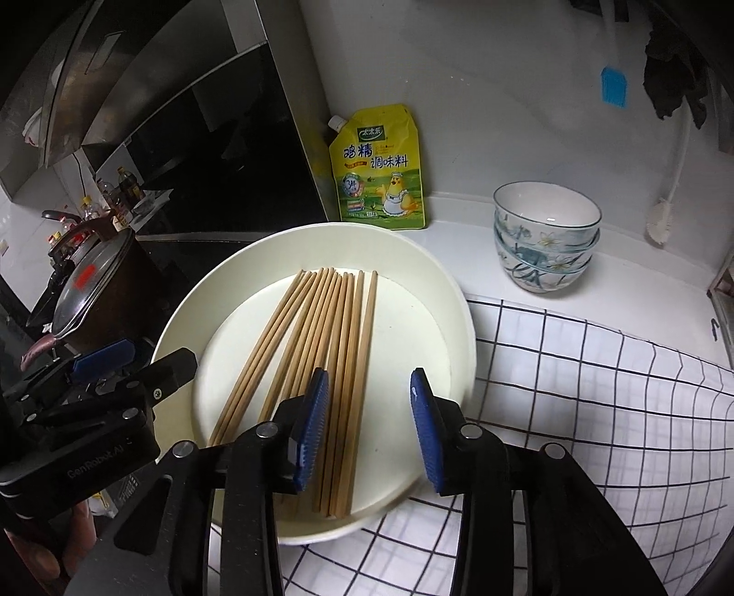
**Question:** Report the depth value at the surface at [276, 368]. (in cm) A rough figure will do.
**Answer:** 26 centimeters

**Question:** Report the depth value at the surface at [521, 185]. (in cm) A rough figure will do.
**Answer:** 26 centimeters

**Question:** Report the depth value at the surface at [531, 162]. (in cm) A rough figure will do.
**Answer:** 27 centimeters

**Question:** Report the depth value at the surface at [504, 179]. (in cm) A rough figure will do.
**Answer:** 30 centimeters

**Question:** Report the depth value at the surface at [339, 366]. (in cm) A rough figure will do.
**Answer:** 24 centimeters

